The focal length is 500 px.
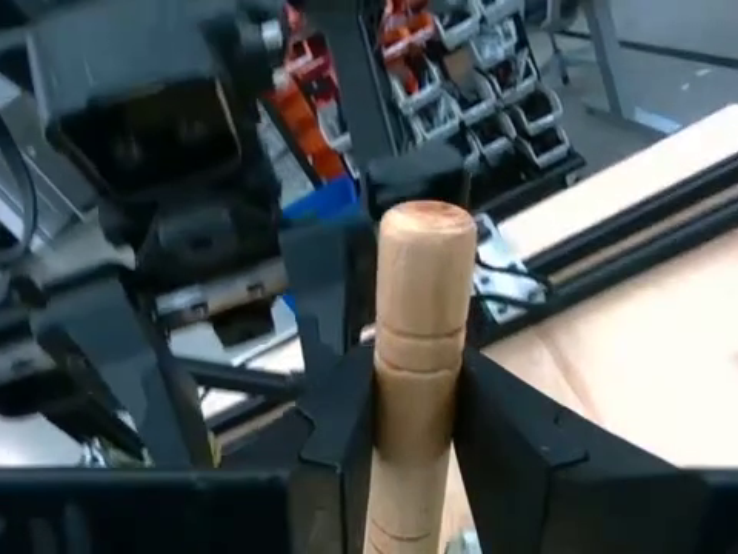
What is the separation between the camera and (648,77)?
254.8cm

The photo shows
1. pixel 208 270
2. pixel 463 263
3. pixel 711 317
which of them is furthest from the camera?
pixel 711 317

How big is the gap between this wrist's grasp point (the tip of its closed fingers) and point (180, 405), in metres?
0.07

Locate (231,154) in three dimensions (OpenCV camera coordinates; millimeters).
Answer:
(-43, -38, 153)

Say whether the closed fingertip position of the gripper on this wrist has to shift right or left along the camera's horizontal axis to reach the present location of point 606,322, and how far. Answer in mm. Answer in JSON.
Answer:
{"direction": "right", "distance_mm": 195}

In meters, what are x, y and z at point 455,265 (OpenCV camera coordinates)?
(0.014, -0.002, 0.082)

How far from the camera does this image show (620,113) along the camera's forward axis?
2.30 metres

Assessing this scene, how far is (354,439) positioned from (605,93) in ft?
9.44

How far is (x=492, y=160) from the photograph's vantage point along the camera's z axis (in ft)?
6.83

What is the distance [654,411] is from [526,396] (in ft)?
1.08

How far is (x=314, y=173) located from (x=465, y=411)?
2.56 meters

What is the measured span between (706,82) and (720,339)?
8.111ft

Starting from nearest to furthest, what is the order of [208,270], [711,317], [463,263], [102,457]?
[463,263]
[208,270]
[711,317]
[102,457]

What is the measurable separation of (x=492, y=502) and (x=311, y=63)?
2242 mm

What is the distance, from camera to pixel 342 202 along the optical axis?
2308 millimetres

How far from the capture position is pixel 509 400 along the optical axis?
0.08m

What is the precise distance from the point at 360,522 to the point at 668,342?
382 millimetres

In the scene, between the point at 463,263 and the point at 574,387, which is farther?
the point at 574,387

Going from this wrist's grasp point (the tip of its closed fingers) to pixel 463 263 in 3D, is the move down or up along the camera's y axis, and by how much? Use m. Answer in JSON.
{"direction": "up", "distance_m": 0.021}

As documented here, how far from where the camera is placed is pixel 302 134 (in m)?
2.46

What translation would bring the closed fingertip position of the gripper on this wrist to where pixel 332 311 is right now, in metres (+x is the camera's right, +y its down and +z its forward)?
(-0.019, -0.009, 0.038)

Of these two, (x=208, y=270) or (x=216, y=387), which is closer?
(x=208, y=270)

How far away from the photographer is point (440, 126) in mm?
2001

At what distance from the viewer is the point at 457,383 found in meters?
0.09

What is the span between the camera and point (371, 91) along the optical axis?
430mm

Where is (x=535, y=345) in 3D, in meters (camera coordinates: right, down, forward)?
(0.149, 0.061, 0.445)
